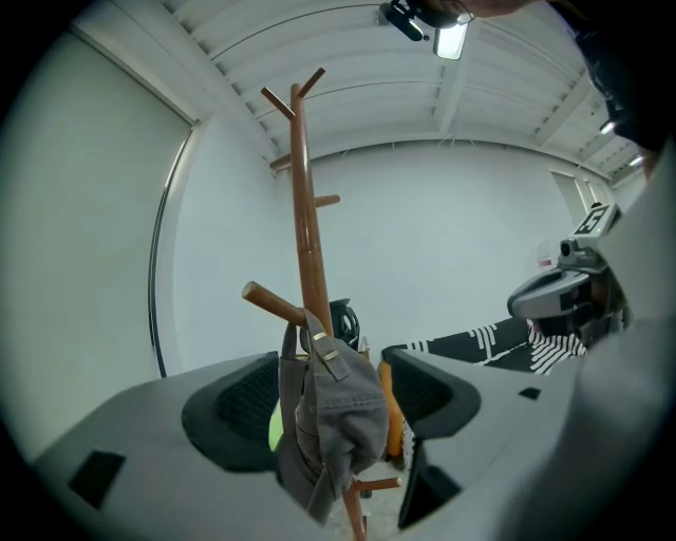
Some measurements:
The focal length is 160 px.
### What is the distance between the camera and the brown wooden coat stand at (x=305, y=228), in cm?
20.3 cm

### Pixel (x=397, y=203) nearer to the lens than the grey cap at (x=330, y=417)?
no

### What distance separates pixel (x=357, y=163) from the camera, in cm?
159.7 cm

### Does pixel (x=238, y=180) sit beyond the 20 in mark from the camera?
yes

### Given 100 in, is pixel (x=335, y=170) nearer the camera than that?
yes

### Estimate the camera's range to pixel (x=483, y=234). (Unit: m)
1.275 m

